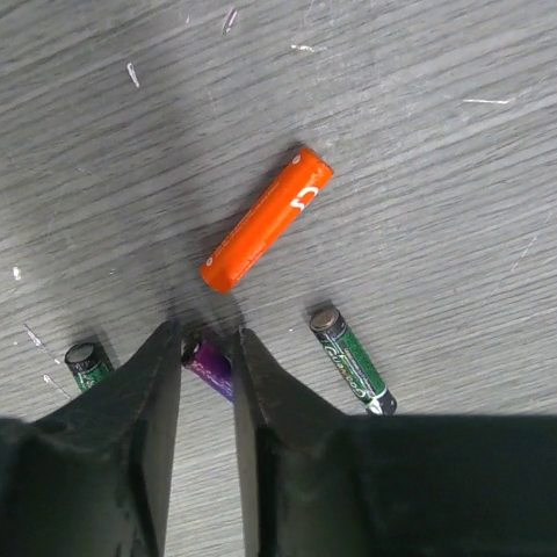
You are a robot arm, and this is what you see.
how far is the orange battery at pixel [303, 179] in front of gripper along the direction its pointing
0.5 in.
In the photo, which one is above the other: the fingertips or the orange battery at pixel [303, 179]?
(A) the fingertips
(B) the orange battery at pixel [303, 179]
B
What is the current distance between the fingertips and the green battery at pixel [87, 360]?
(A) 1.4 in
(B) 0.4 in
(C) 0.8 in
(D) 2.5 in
A
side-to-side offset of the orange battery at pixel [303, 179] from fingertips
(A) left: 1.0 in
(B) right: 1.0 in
B
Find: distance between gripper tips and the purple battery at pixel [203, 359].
0.3 in.
